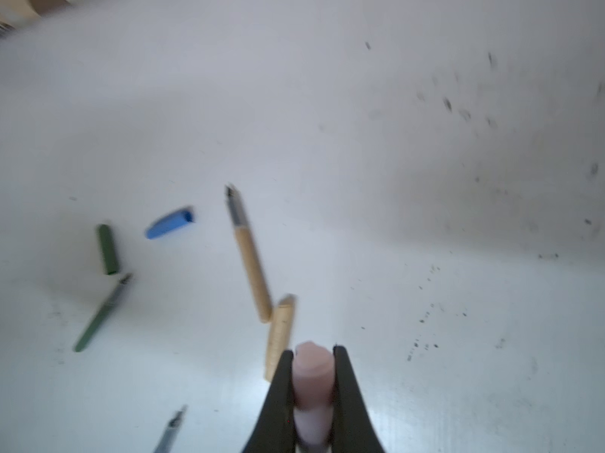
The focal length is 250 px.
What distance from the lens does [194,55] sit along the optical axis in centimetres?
28.4

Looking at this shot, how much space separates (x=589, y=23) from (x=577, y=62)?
24 millimetres

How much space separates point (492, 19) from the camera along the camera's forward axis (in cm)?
17.1

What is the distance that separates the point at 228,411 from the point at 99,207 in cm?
27.9

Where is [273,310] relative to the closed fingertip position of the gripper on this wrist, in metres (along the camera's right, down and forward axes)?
(-0.026, 0.018, 0.122)

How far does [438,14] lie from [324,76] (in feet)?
0.307

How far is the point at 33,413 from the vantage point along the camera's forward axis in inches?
13.87

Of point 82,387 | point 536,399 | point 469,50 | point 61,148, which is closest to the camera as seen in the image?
point 536,399

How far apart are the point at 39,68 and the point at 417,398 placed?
0.664 metres

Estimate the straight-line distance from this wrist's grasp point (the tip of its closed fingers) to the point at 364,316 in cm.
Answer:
10.7

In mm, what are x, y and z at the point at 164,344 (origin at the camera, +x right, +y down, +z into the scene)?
(-141, 114, 269)

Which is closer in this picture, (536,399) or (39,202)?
(536,399)

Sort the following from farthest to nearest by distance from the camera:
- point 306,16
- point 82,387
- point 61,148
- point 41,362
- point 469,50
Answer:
point 61,148 > point 41,362 > point 82,387 > point 306,16 > point 469,50

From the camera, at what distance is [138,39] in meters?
0.327

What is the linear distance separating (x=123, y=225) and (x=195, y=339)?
0.530 feet

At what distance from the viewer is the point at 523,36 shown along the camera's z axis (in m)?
0.163

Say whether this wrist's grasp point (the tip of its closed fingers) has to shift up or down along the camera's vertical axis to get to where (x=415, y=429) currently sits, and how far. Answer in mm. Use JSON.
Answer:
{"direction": "down", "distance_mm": 82}

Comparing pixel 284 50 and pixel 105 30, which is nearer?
pixel 284 50

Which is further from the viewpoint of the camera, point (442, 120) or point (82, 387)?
point (82, 387)

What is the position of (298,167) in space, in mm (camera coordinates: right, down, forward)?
(-2, -49, 222)

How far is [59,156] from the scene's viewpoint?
1.233 ft

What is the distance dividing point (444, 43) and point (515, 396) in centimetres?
22.9

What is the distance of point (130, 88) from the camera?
0.325 metres

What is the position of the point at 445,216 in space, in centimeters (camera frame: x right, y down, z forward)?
(10.0, -0.7, 17.4)

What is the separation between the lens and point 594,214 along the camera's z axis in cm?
14.3

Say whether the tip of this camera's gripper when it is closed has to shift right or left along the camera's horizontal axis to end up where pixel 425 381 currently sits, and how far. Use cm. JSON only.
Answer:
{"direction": "right", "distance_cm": 8.2}

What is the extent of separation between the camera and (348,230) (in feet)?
0.658
